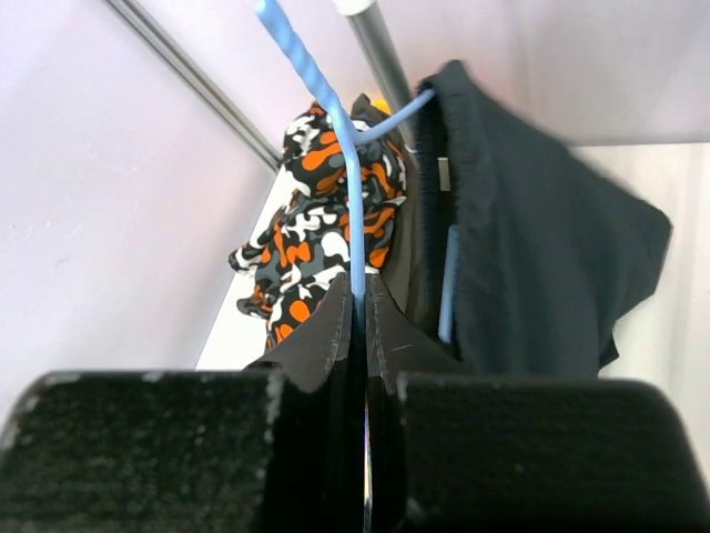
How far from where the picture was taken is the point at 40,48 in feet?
1.989

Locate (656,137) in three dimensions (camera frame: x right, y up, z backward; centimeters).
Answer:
(42.1, 18.7, -61.0)

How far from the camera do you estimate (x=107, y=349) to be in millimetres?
738

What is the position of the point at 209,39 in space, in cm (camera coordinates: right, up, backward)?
(-25.2, 38.2, -71.6)

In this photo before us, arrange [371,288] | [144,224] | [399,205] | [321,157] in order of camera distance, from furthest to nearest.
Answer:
1. [144,224]
2. [399,205]
3. [321,157]
4. [371,288]

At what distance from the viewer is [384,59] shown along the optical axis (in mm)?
280

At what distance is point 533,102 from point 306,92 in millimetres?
380

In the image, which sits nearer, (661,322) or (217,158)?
(661,322)

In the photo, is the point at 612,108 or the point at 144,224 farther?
the point at 144,224

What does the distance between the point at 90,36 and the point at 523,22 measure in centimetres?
62.8

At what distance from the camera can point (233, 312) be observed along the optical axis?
2.805 ft

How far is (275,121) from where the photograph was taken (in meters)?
0.872

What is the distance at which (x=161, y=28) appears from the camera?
2.380 feet

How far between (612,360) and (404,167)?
35.1 cm

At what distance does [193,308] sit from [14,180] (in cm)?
37.7

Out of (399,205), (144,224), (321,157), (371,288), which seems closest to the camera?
(371,288)

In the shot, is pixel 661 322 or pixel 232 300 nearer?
pixel 661 322

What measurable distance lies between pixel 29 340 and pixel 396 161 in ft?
1.952

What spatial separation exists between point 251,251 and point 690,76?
60.7 cm

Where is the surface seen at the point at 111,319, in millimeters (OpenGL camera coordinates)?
(-427, -87, -739)

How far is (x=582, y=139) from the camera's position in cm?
65.6

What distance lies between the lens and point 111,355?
2.444 feet

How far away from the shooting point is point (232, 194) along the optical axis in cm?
93.5
